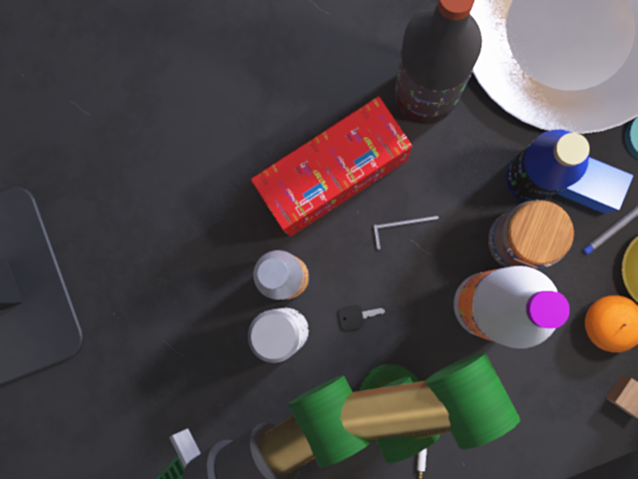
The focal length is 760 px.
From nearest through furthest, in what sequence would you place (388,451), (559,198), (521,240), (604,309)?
1. (388,451)
2. (521,240)
3. (604,309)
4. (559,198)

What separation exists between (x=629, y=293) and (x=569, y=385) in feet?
0.418

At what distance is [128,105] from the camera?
934 millimetres

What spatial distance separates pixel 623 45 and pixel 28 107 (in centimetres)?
72.5

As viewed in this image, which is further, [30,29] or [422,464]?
[30,29]

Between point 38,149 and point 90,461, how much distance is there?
383mm

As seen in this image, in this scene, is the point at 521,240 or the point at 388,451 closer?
the point at 388,451

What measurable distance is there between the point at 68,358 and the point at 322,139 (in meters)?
0.404

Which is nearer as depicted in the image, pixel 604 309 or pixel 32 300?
pixel 604 309

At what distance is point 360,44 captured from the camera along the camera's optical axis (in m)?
0.924

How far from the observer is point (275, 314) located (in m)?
0.771

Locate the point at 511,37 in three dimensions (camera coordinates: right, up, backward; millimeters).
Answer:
(231, 241, -910)

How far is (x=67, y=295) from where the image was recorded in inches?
35.89

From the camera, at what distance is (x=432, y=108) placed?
83.4cm

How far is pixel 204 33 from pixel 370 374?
458mm

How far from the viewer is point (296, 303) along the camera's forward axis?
905 millimetres

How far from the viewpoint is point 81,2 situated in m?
0.947

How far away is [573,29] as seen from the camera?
2.974ft

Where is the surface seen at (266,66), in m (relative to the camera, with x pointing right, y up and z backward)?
(-0.064, 0.211, -0.928)

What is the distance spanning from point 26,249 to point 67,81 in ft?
0.700

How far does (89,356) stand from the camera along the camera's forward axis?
2.999ft

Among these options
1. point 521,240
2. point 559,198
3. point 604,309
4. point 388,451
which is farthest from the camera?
point 559,198

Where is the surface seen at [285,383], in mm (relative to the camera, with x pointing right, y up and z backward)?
(-39, -170, -899)
